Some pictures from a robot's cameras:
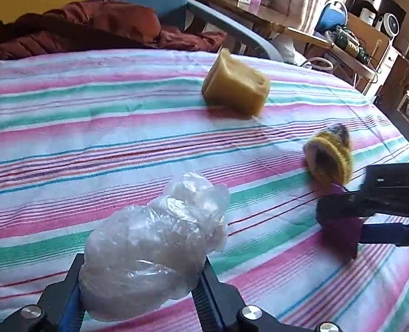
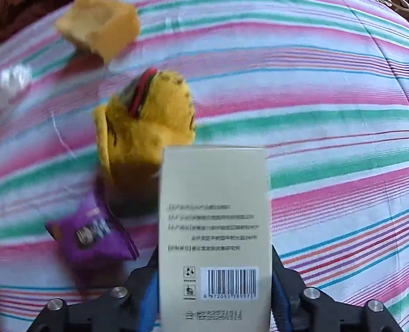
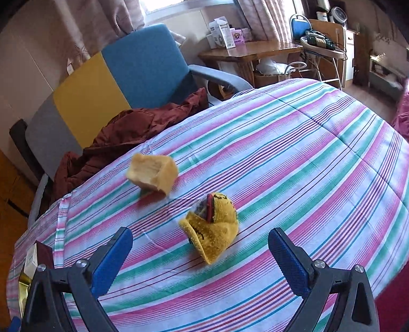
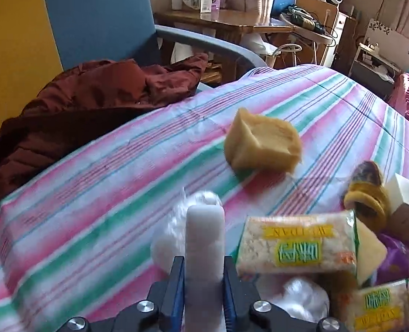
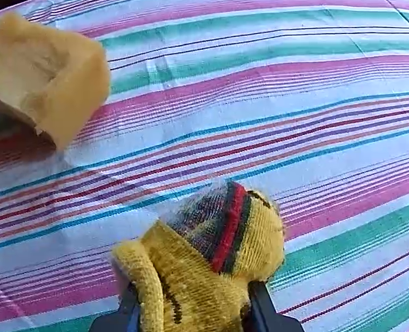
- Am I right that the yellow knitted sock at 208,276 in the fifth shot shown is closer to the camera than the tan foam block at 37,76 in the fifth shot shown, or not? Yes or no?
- Yes
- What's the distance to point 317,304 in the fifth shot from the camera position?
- The picture puts point 317,304 in the fifth shot at a depth of 139 millimetres.
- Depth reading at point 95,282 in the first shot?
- Point 95,282 in the first shot appears at a camera distance of 84 millimetres.
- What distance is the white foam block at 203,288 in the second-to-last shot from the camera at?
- From the lens, the white foam block at 203,288 in the second-to-last shot is about 94 millimetres away.
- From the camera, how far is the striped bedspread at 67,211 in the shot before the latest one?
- The camera is separated from the striped bedspread at 67,211 in the shot before the latest one by 198 millimetres.
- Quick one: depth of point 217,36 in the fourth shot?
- The camera sees point 217,36 in the fourth shot at a depth of 814 millimetres.
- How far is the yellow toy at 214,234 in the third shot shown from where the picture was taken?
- The camera's distance to the yellow toy at 214,234 in the third shot shown comes out to 163 millimetres.
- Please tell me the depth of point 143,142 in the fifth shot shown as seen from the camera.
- The estimated depth of point 143,142 in the fifth shot shown from the camera is 182 millimetres.
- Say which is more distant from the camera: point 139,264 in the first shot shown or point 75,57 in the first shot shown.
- Of point 139,264 in the first shot shown and point 75,57 in the first shot shown, the one farther from the camera is point 75,57 in the first shot shown.
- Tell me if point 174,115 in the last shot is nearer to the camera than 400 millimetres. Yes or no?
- Yes
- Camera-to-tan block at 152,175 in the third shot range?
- Seen from the camera, the tan block at 152,175 in the third shot lies at a depth of 249 millimetres.
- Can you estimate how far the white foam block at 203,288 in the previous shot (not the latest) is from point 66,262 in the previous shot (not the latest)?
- The distance of point 66,262 in the previous shot (not the latest) from the white foam block at 203,288 in the previous shot (not the latest) is about 143 millimetres.
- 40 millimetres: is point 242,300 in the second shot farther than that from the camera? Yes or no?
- Yes
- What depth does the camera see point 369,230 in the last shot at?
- The camera's distance to point 369,230 in the last shot comes out to 159 millimetres.
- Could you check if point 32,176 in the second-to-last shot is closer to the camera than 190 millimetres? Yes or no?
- No
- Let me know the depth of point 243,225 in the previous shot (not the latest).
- The distance between the lens and point 243,225 in the previous shot (not the latest) is 204 millimetres.
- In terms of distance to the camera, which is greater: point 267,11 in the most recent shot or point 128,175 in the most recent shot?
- Of point 267,11 in the most recent shot and point 128,175 in the most recent shot, the camera is farther from point 267,11 in the most recent shot.
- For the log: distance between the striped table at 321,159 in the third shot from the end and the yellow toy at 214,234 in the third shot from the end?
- Straight-line distance, the striped table at 321,159 in the third shot from the end to the yellow toy at 214,234 in the third shot from the end: 210 millimetres.
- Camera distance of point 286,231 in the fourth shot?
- The camera is separated from point 286,231 in the fourth shot by 167 millimetres.
